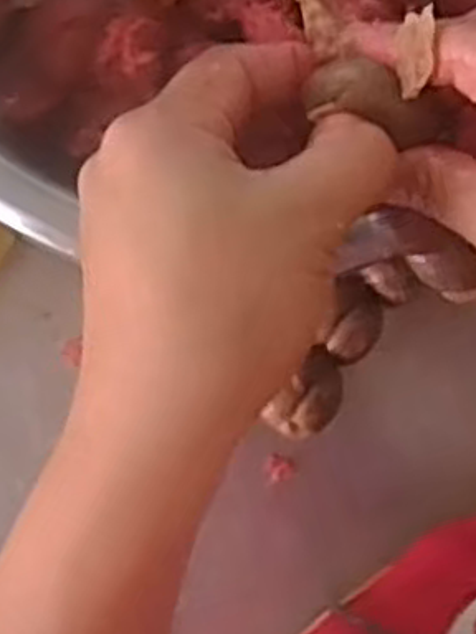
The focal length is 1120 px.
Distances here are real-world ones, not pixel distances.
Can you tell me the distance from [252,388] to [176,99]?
7.7 cm

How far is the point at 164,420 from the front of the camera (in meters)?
0.265

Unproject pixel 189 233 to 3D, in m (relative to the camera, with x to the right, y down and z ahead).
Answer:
(-0.012, -0.020, 0.267)

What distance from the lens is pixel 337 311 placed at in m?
0.456

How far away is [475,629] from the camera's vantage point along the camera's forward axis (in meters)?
0.339

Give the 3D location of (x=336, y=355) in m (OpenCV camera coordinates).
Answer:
(0.039, 0.015, 0.456)

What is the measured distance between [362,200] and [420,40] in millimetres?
45

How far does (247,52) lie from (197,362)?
0.309 feet

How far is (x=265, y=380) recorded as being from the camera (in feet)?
0.880

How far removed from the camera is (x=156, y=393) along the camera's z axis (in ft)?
0.874

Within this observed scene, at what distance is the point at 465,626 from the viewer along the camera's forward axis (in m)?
0.342

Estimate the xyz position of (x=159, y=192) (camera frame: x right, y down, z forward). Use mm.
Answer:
(-19, -31, 271)

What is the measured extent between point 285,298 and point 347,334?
187 millimetres

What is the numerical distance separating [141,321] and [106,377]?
1.6 centimetres

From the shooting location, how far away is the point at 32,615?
0.270 metres

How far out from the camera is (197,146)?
0.276 meters

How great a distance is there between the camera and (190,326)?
266 mm
